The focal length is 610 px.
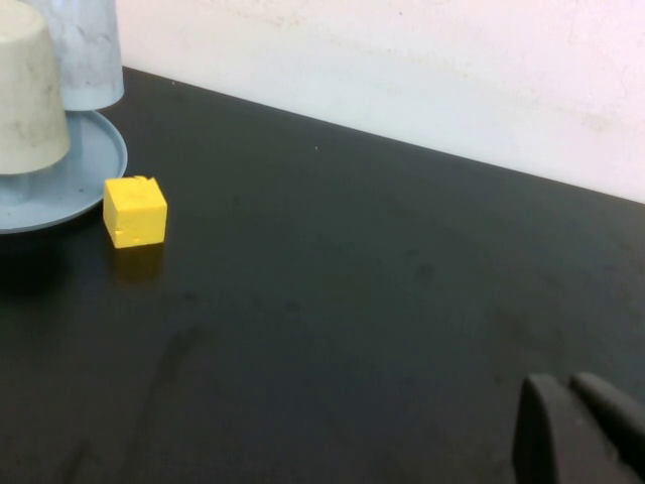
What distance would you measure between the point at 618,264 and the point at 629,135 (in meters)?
0.121

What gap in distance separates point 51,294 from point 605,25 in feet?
1.447

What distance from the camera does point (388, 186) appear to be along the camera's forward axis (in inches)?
19.45

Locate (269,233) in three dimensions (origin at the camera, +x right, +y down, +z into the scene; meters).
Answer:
(-0.031, -0.010, 0.415)

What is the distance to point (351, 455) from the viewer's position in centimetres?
31.0

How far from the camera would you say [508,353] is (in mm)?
393

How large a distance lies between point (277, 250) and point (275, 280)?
0.028 metres

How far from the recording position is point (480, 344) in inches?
15.44

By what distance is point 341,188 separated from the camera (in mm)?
475

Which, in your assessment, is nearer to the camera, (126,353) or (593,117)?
(126,353)

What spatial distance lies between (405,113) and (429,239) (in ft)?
0.452

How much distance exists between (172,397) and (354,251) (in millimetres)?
170

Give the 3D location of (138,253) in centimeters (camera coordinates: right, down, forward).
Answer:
(-10.6, 0.3, 36.9)

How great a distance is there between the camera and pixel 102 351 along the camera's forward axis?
1.032 ft

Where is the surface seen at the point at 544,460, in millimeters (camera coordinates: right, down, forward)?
(36, 33, 95)

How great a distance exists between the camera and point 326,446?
0.310 m

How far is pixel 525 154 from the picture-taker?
557mm

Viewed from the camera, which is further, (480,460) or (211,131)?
(211,131)

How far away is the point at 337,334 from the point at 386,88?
25.1cm

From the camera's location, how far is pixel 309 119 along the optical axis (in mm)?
536

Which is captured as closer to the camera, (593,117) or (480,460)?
(480,460)
